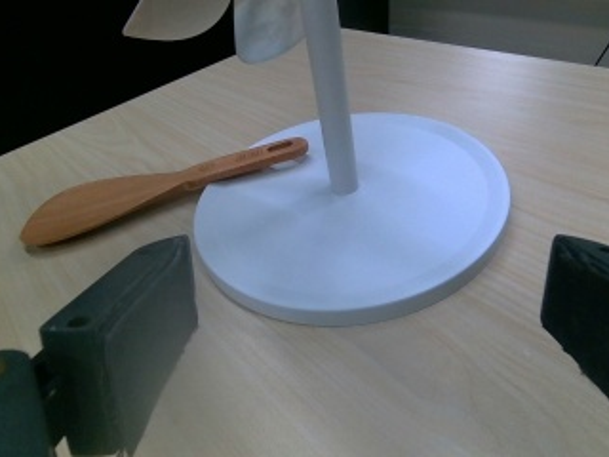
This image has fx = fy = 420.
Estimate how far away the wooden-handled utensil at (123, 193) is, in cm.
31.1
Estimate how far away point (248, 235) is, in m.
0.258
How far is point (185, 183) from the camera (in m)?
0.305
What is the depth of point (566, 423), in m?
0.160
